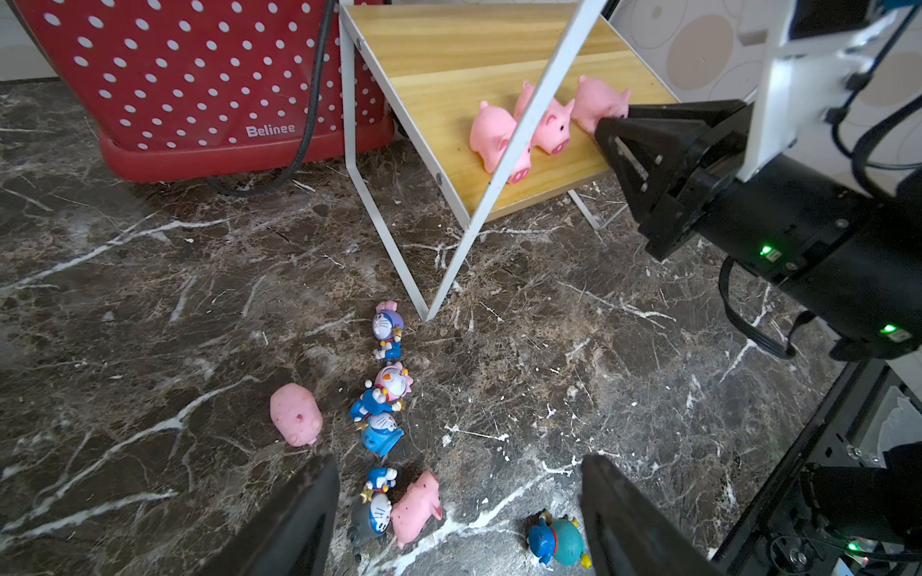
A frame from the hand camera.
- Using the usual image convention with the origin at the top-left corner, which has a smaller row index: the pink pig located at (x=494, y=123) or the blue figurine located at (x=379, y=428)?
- the pink pig
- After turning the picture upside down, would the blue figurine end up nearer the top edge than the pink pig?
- yes
